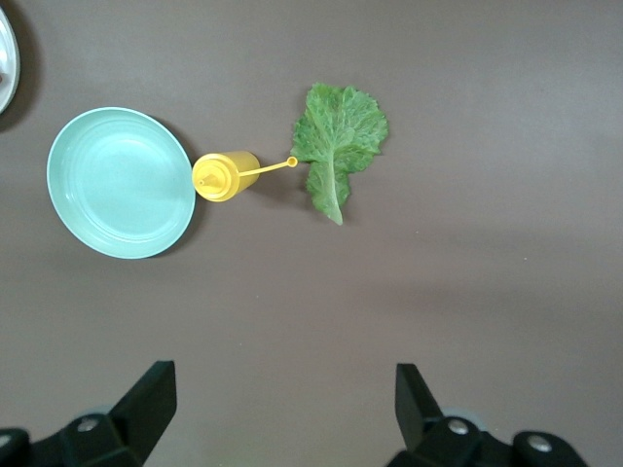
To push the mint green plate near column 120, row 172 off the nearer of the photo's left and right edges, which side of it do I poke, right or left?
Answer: Right.
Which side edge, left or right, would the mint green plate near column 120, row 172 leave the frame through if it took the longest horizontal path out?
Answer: Right.
